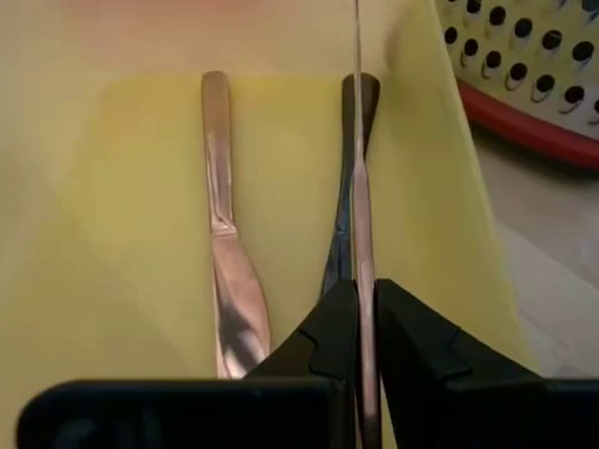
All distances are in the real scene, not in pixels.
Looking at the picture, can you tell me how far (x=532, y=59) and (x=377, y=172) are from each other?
0.083 m

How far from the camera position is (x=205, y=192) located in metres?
0.195

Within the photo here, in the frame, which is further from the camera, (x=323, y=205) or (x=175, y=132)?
(x=175, y=132)

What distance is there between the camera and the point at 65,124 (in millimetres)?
220

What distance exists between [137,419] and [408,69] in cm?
20.3

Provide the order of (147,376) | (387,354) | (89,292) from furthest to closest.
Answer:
1. (89,292)
2. (147,376)
3. (387,354)

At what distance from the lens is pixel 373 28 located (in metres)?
0.221

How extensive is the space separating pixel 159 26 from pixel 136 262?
0.442 ft

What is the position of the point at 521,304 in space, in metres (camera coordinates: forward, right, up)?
(0.154, 0.088, -0.032)

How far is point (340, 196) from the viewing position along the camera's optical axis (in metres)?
0.188

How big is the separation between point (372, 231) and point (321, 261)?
1.04 inches

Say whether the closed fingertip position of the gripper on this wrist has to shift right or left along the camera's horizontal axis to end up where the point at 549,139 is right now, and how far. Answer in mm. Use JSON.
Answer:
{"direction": "right", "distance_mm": 99}

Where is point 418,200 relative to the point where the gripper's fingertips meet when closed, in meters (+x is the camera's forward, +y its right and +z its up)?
(0.071, 0.037, 0.030)

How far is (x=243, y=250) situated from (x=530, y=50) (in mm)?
150

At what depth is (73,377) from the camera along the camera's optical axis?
0.150 meters

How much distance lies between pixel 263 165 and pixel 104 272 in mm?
87

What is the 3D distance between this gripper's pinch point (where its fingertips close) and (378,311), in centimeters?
1.8

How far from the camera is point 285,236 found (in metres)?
0.180

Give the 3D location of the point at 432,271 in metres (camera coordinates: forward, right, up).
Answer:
(0.162, 0.054, -0.019)

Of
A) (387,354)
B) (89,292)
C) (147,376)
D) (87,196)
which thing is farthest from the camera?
(87,196)

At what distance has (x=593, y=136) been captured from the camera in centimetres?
17.1

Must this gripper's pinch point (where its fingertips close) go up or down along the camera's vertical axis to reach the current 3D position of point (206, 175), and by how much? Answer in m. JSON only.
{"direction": "up", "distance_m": 0.043}

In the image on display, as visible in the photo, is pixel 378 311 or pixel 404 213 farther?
pixel 404 213

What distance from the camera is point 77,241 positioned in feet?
0.600

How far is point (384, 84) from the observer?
0.226 m

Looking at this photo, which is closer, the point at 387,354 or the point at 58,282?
the point at 387,354

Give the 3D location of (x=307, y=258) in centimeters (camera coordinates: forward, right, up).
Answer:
(17.3, 0.4, -1.5)
